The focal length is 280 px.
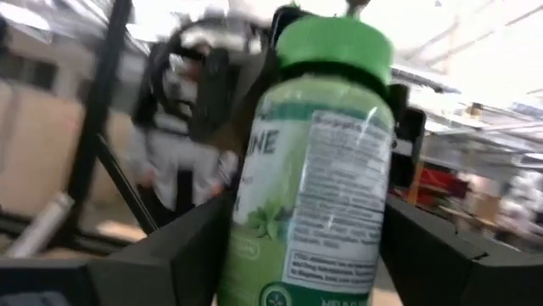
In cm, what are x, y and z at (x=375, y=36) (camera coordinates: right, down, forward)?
(3.4, -3.9, 9.1)

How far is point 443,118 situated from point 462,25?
142.1 centimetres

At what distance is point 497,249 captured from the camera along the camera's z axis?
6.1 centimetres

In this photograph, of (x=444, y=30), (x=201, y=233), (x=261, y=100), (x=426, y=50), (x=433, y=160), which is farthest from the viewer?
(x=433, y=160)

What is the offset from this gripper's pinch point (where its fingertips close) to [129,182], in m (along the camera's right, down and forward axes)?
(-0.303, 0.039, 0.447)

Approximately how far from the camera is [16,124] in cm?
173.9

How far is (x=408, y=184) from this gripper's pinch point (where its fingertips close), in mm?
115

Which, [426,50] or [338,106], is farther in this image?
[426,50]

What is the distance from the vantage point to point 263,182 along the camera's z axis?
80mm

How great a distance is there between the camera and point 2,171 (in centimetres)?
171.1

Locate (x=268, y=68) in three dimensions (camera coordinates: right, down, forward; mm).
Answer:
(-2, -29, 94)

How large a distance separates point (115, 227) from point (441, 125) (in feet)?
15.181

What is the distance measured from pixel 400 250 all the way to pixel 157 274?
68mm

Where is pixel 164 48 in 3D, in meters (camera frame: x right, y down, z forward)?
(-0.069, -0.067, 0.173)

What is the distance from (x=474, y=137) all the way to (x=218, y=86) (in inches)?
203.27

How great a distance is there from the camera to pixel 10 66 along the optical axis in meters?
3.295

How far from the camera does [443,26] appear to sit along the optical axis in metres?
3.133

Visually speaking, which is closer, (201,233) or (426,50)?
(201,233)

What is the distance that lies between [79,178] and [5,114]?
1724 millimetres

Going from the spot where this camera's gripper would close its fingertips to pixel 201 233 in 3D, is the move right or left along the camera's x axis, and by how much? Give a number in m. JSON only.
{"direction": "left", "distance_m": 0.030}

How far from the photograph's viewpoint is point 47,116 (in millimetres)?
1914

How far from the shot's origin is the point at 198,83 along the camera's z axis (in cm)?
15.7

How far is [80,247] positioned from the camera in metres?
0.548

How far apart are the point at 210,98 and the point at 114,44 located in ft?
1.704

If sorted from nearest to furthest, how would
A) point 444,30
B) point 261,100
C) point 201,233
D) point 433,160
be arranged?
point 201,233 < point 261,100 < point 444,30 < point 433,160

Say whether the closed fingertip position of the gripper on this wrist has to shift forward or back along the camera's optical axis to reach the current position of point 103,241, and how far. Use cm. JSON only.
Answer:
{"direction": "forward", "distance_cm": 47.0}

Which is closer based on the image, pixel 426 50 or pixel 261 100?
pixel 261 100
